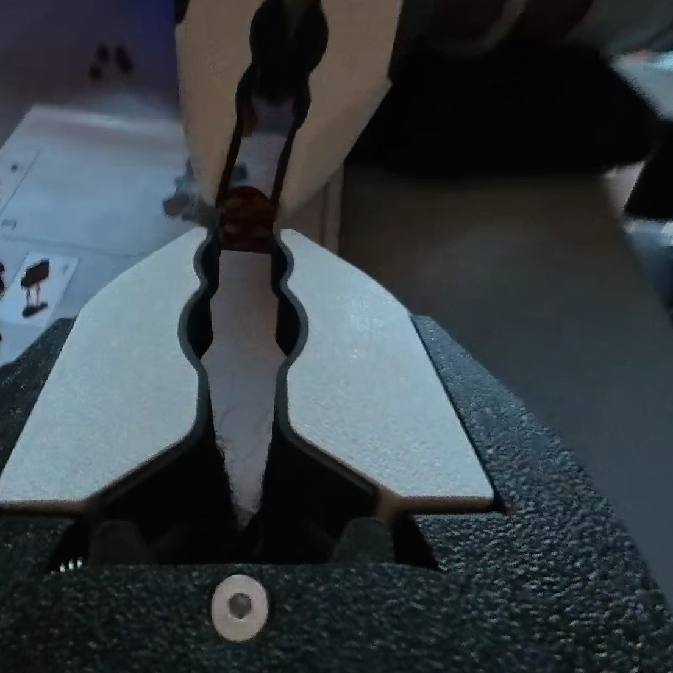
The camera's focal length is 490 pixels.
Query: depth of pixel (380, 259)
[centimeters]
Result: 22.0 centimeters
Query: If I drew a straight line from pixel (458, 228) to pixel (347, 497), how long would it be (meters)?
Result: 0.190 meters
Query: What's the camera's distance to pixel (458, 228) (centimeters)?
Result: 23.9 centimeters
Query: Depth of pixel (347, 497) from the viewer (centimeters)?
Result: 7.1 centimeters
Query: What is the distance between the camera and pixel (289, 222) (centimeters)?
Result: 22.1 centimeters
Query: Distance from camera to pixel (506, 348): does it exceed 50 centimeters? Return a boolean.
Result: false
